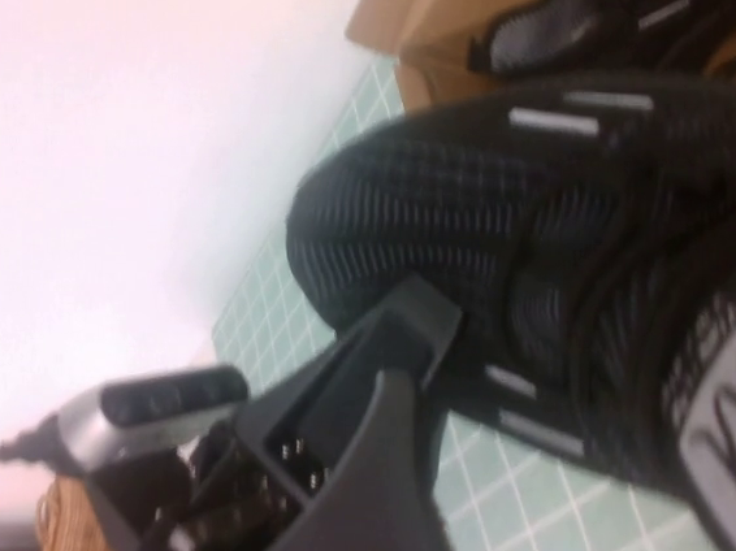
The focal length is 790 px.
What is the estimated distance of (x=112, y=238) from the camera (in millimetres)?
925

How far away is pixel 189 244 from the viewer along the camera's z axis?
979 mm

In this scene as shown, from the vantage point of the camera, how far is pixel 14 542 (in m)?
1.825

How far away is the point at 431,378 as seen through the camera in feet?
0.734

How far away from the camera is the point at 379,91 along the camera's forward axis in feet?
2.706

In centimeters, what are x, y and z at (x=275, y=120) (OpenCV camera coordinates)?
(-9.8, -16.4, 83.3)

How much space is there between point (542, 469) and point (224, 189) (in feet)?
1.641

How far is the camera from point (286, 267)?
3.290 feet

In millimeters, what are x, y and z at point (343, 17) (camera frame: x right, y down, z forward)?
(-23, -240, 740)

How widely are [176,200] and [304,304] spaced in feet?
0.641

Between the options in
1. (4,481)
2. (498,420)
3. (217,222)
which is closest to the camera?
(498,420)

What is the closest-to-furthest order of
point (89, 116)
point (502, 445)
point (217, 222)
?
1. point (502, 445)
2. point (89, 116)
3. point (217, 222)

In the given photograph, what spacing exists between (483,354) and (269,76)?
60.4 cm

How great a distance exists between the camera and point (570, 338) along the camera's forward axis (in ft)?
0.667

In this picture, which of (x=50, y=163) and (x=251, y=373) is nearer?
(x=50, y=163)

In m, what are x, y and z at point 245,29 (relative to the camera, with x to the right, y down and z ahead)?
(-0.111, -0.222, 0.716)

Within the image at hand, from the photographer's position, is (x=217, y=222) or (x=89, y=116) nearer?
(x=89, y=116)

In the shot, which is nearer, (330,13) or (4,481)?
(330,13)

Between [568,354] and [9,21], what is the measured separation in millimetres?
591

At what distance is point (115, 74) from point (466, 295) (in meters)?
0.587

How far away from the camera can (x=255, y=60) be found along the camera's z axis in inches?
29.55

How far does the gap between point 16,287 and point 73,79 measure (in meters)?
0.356

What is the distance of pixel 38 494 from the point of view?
5.362 feet
